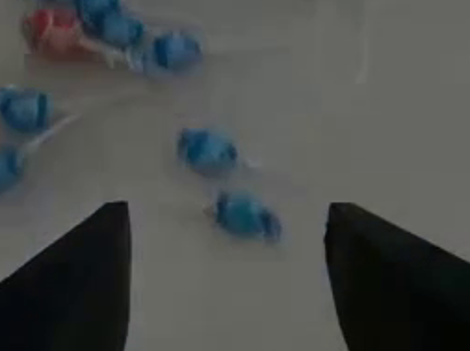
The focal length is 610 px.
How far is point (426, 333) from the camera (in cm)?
7.2
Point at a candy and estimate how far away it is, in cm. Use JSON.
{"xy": [240, 214], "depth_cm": 29.8}
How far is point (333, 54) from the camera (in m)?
0.358
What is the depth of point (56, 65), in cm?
34.7
